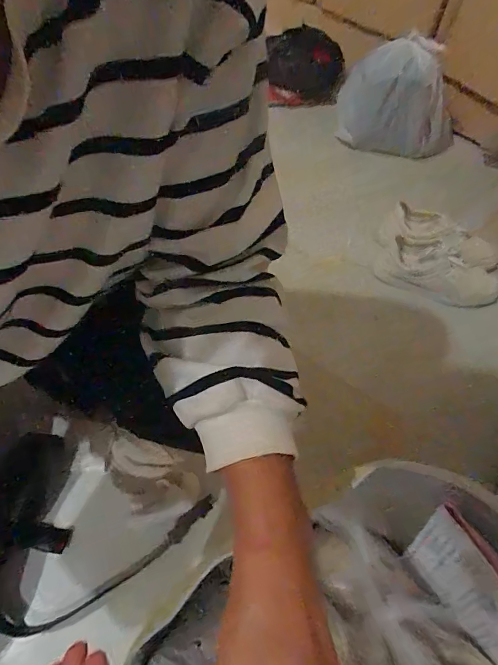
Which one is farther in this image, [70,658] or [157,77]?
[70,658]

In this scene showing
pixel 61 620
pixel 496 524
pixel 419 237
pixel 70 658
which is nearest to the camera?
pixel 70 658

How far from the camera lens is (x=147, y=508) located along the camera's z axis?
24.02 inches

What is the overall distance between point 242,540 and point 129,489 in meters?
0.416

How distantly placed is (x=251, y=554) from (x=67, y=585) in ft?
1.473

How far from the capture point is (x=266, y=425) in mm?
292

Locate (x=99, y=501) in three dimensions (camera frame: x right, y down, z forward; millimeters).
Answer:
(-222, 252, 617)

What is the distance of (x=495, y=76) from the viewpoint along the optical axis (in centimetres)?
104.0

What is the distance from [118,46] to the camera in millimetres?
201

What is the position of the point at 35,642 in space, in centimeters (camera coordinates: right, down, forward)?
(-26.6, 38.6, 51.6)

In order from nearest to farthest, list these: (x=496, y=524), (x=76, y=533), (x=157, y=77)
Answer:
(x=157, y=77) < (x=496, y=524) < (x=76, y=533)

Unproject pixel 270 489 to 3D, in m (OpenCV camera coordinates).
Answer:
(0.014, 0.102, 0.270)

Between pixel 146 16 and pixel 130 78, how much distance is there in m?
0.028

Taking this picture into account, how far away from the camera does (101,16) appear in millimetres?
191

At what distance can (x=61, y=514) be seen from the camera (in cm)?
60.5

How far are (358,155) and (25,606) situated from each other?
1.068 meters

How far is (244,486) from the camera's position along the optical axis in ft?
0.916

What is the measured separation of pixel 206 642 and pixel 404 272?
0.702m

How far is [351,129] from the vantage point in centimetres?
99.4

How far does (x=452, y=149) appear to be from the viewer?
41.69 inches

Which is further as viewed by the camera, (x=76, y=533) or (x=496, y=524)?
(x=76, y=533)

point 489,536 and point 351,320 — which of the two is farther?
point 351,320

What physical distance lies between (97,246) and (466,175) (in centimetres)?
105.6
